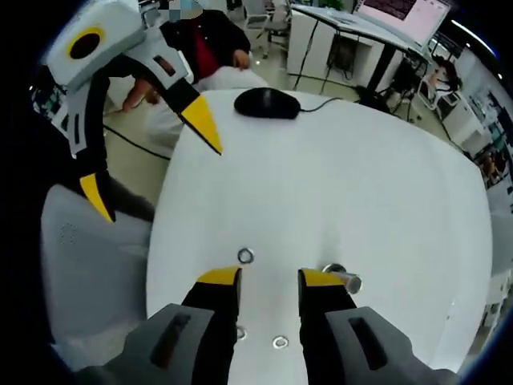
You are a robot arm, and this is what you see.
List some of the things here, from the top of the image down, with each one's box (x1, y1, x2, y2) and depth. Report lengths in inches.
1. black computer mouse: [234, 87, 301, 120]; 9.6 in
2. metal ring: [237, 248, 254, 265]; 7.4 in
3. metal cylinder: [321, 263, 362, 294]; 4.6 in
4. metal ring: [236, 325, 248, 341]; 6.0 in

